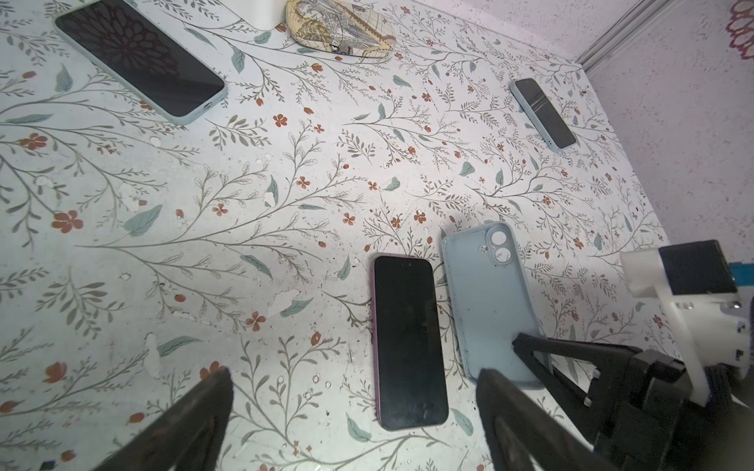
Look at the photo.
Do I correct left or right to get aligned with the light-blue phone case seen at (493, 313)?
right
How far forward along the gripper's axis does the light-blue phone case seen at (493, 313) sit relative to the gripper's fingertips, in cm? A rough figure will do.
15
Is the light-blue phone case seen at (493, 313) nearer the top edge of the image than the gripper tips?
yes
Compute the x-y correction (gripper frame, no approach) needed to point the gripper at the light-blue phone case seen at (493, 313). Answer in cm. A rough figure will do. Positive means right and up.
[14, -10]
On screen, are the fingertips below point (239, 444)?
no
